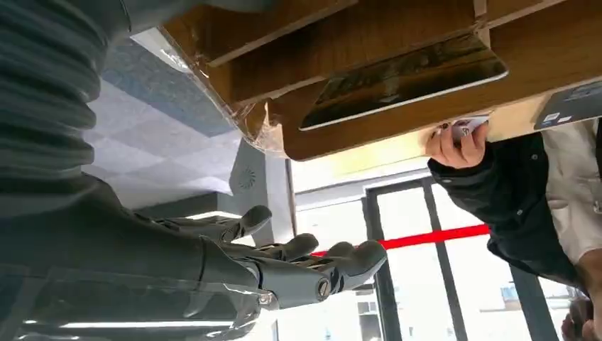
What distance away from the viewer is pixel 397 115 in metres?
0.135

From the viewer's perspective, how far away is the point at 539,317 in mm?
2431

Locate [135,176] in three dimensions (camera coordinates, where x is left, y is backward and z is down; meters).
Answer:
(1.372, -2.524, 0.032)

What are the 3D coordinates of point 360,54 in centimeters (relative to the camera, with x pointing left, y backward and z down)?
(-2.3, -11.8, -4.6)

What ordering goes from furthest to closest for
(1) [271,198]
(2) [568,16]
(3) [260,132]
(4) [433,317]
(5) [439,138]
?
(4) [433,317] → (1) [271,198] → (5) [439,138] → (3) [260,132] → (2) [568,16]

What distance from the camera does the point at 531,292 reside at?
8.204ft

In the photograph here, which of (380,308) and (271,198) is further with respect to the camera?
(380,308)

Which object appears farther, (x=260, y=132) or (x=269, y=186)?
(x=269, y=186)

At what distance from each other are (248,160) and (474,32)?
1293mm

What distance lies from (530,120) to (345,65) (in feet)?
1.652

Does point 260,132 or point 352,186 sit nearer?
point 260,132

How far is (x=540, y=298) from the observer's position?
246.6 cm

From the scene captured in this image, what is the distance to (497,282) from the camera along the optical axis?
273.2 centimetres

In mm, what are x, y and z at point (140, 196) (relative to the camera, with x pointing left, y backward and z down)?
(1602, -3051, 237)

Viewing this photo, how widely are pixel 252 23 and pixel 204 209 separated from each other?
3.176 m

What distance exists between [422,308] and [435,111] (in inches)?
129.33

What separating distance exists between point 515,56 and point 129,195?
333.5 cm

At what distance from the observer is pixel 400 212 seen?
3.422 metres

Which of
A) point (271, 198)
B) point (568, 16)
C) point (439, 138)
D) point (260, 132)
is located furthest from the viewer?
point (271, 198)

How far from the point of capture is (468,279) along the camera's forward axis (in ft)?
9.310

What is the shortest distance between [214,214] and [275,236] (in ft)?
6.424

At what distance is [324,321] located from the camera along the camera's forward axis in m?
3.295

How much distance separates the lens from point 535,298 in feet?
8.126
